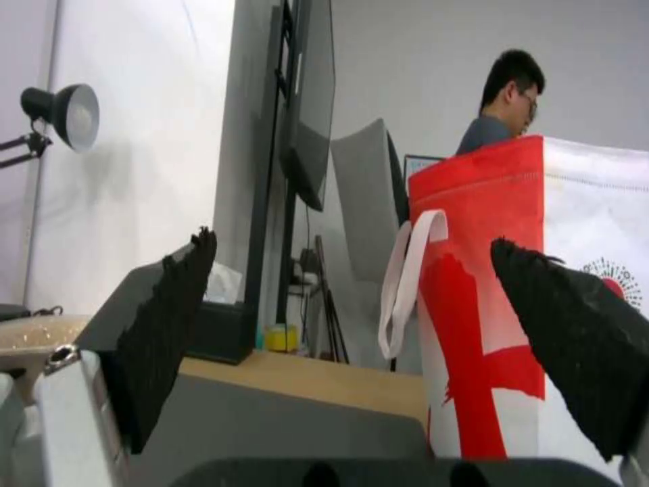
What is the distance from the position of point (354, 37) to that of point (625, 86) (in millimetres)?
2318

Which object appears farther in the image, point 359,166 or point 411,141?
point 411,141

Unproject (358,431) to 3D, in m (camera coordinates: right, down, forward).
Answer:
(0.053, 0.219, 0.513)

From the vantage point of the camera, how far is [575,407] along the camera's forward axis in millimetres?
88

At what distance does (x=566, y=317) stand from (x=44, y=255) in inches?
49.02

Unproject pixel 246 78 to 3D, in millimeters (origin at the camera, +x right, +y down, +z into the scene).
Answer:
(-247, -394, 1036)

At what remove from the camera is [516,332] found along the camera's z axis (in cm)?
23.0

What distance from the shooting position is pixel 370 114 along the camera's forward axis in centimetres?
305.9

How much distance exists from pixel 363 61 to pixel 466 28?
0.953 meters

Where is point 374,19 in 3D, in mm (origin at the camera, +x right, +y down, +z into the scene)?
(471, -1595, 3096)

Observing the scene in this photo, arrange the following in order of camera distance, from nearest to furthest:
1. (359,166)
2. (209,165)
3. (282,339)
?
(209,165) → (282,339) → (359,166)

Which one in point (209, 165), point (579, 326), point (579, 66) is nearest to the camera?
point (579, 326)

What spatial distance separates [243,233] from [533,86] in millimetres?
1178

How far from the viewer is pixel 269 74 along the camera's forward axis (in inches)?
39.92

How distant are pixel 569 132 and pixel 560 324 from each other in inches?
135.34

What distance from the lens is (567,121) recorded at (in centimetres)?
277.7

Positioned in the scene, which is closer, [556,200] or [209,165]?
[556,200]

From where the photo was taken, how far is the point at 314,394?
2.033 ft

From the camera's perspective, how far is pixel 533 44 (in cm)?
285.6

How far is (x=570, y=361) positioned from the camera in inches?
3.46

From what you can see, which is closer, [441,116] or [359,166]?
[359,166]

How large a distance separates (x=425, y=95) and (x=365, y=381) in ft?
8.860

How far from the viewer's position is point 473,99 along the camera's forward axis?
9.561ft
